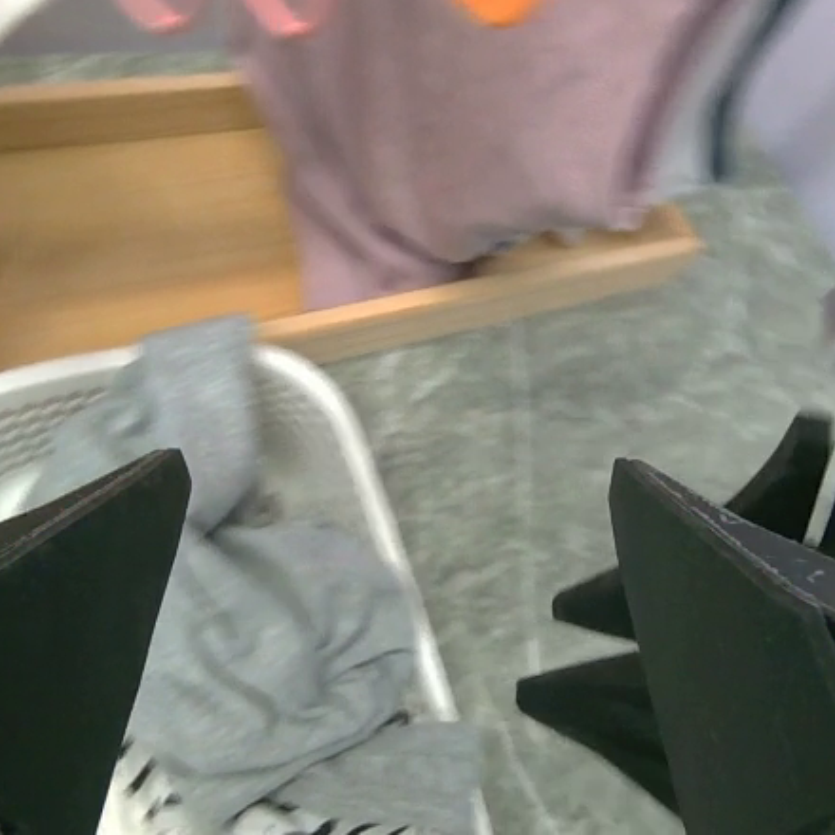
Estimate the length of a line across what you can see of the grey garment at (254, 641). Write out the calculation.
Real span ≈ 11.6 cm
Edges: (189, 534), (326, 757)
Span in pixels = sqrt((326 - 189)^2 + (757 - 534)^2) = 262 px
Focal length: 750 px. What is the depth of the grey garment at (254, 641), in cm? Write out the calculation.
Depth = focal length * real span / span in pixels = 750 * 11.6 / 262 = 33.2 cm
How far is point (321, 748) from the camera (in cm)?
32.8
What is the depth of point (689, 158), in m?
0.461
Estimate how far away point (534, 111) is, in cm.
34.2
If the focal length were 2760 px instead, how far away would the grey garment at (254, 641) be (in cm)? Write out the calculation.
Depth = focal length * real span / span in pixels = 2760 * 11.6 / 262 = 122.2 cm
